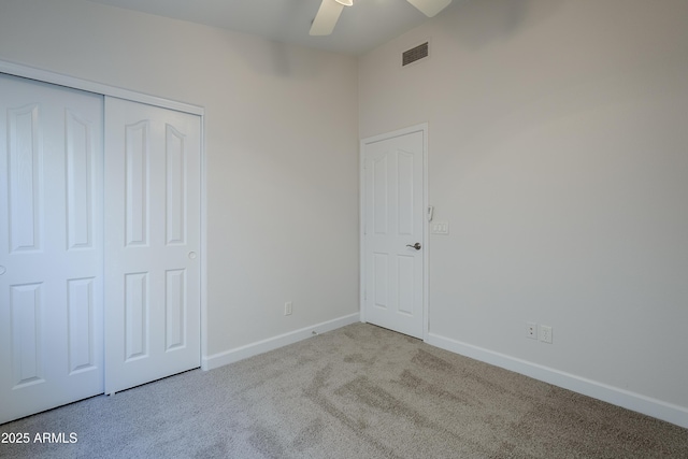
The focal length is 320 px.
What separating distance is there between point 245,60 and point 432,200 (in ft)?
6.68

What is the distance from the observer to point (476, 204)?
8.62 ft

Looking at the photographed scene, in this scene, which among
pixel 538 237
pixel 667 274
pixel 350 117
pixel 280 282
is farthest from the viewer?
pixel 350 117

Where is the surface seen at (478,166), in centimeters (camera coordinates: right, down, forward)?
(111, -52, 261)

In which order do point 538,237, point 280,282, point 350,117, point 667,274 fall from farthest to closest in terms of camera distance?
point 350,117 > point 280,282 > point 538,237 > point 667,274

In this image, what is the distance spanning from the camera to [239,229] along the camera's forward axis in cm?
267

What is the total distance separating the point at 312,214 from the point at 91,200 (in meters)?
1.74

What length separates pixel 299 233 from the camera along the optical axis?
308 cm

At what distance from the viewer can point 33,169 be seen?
1923 millimetres

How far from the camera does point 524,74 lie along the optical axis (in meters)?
2.35

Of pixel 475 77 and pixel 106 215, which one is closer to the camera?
pixel 106 215

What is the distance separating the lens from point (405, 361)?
2.60 meters

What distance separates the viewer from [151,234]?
2.30 metres

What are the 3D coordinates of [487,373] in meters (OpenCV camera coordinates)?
(1.09, 1.09, 2.40)

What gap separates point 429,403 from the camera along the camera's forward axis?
2.01 meters

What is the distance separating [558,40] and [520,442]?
2.54 m

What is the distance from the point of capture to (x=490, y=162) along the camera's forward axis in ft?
8.32

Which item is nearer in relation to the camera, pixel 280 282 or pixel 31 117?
pixel 31 117

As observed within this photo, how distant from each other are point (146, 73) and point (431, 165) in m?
2.36

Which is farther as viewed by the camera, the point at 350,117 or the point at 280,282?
the point at 350,117

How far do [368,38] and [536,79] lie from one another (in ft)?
5.21

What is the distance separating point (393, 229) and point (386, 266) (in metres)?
0.41

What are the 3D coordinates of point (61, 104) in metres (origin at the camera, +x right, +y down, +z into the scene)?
(-1.79, -0.79, 2.00)
